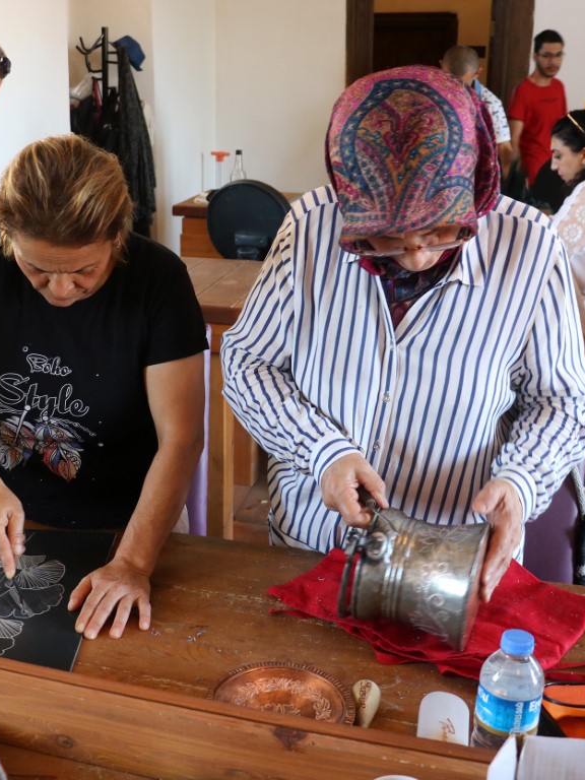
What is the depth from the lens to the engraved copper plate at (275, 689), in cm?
115.9
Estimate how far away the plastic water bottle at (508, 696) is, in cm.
95.1
